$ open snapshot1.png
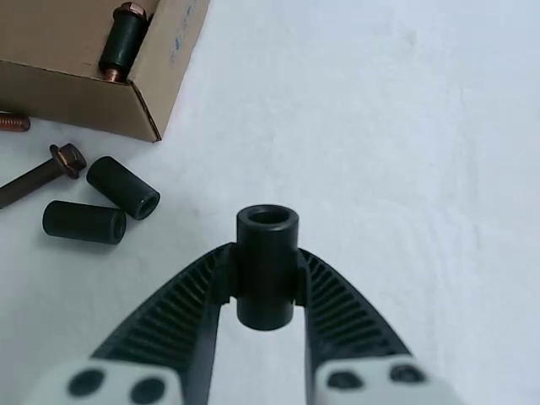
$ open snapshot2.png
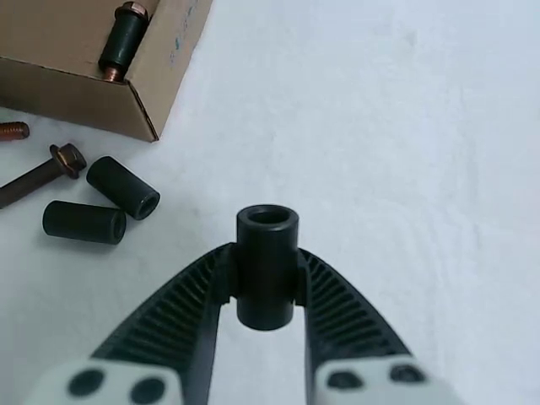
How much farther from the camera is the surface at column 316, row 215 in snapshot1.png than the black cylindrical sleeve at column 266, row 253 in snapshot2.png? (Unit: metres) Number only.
0.088
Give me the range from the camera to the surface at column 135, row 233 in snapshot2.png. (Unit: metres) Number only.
0.199
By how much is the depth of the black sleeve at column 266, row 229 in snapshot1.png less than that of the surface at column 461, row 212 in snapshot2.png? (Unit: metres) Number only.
0.094
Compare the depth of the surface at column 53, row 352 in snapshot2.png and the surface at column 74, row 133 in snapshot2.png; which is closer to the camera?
surface at column 53, row 352 in snapshot2.png
